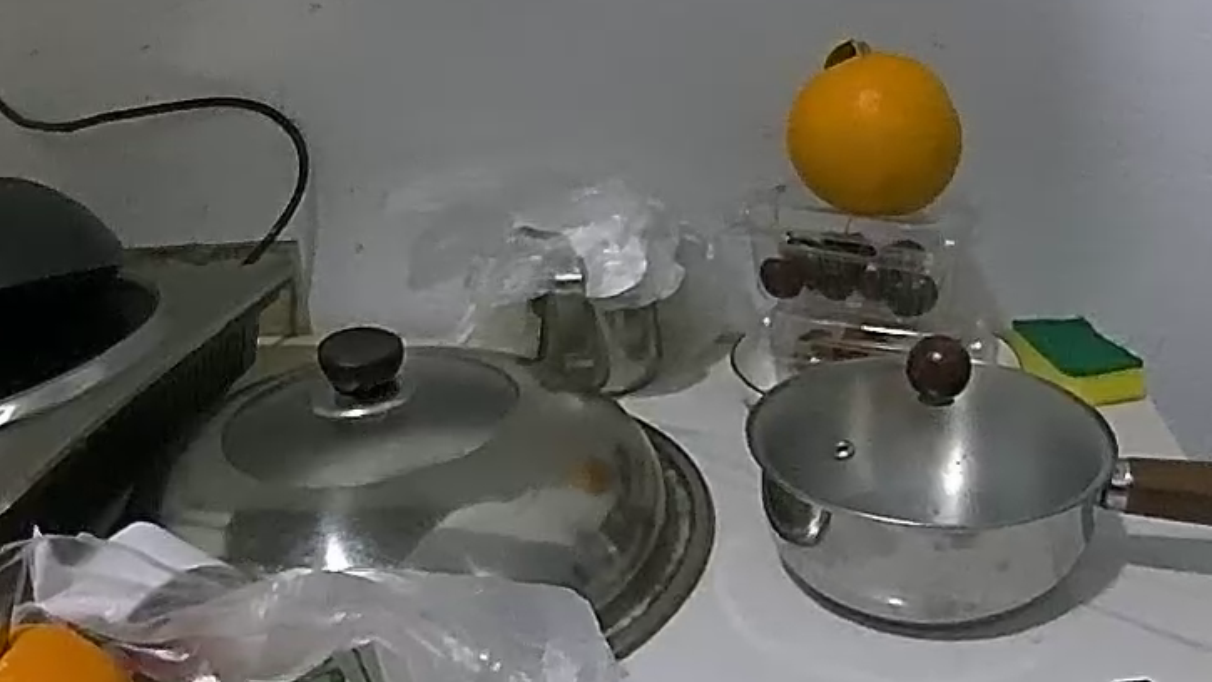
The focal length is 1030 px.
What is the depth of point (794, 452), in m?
0.457
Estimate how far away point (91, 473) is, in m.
0.464
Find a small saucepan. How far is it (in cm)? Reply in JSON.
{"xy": [930, 488], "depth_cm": 47.4}
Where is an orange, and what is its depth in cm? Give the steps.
Pixel: (875, 134)
Opposite edges: (789, 113), (959, 155)
Span in pixels = √((959 - 789)² + (155 - 113)²) = 175 px
Real span ≈ 9.4 cm
Distance = focal length · real span / span in pixels = 1030 · 9.4 / 175 = 55.3 cm
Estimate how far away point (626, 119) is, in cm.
67.9
